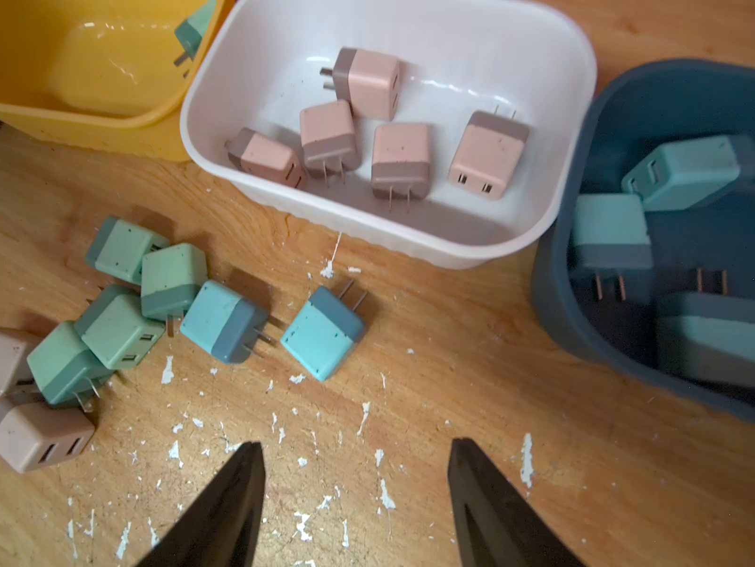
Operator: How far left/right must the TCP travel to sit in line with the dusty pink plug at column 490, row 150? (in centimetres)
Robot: Right 9.0 cm
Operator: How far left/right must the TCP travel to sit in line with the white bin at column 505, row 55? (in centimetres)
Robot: Right 10.3 cm
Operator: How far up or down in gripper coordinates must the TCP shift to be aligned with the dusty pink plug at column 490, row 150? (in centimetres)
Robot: Up 6.3 cm
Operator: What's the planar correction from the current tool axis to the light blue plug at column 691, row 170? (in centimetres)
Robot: Right 18.8 cm; up 5.8 cm
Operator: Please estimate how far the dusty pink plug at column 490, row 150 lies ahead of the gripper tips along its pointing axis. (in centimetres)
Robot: 16.7 cm
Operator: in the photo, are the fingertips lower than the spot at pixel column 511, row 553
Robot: No
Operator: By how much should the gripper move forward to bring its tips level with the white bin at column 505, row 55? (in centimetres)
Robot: 20.2 cm
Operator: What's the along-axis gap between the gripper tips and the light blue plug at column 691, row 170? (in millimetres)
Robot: 123 mm
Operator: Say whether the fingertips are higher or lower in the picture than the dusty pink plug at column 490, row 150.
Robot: Lower
